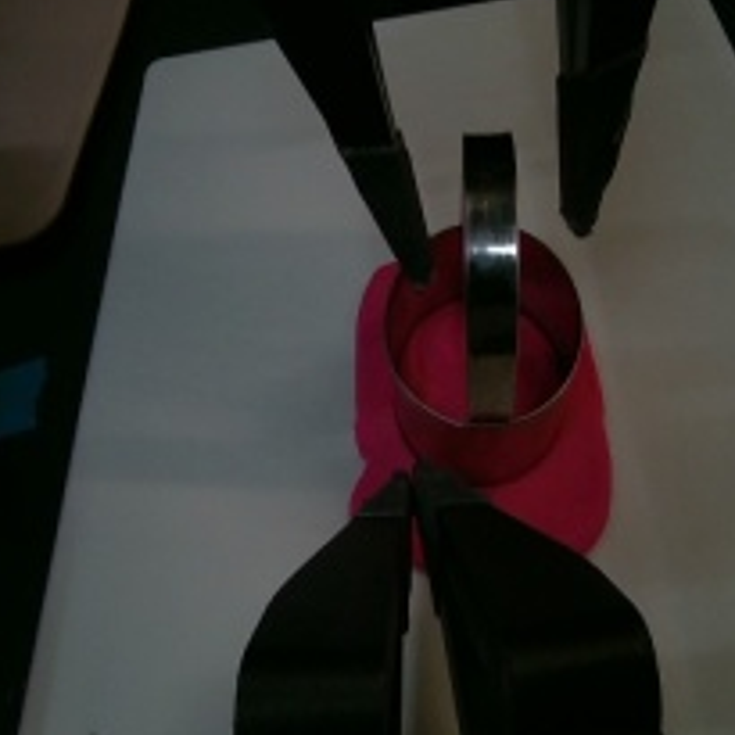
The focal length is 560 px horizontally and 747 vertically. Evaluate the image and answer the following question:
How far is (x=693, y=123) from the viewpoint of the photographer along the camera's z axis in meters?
0.220

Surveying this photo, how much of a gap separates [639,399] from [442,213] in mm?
90

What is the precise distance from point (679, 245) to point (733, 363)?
40 millimetres

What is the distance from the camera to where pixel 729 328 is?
0.583ft

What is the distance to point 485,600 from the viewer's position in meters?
0.082

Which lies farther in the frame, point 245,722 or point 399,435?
point 399,435

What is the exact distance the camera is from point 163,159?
0.255 meters

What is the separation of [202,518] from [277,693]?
115 mm

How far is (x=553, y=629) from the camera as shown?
0.237ft

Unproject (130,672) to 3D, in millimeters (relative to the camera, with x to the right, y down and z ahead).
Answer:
(-67, 65, 160)

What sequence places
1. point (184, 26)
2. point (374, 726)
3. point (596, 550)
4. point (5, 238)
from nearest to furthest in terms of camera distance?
point (374, 726), point (596, 550), point (5, 238), point (184, 26)

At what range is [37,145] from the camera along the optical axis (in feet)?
0.892

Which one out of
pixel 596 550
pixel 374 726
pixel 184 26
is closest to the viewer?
pixel 374 726

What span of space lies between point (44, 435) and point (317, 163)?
0.424 feet

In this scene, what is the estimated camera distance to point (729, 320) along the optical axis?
0.587ft

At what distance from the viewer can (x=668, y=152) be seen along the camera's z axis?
215mm

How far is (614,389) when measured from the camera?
175mm

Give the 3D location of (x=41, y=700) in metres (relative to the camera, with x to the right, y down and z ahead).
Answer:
(-0.092, 0.071, 0.160)

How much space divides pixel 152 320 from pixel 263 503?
76 millimetres

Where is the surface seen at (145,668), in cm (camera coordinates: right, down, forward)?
(-6.3, 6.4, 15.9)

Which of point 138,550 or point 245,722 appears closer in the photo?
point 245,722

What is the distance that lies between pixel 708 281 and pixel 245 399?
0.162 metres
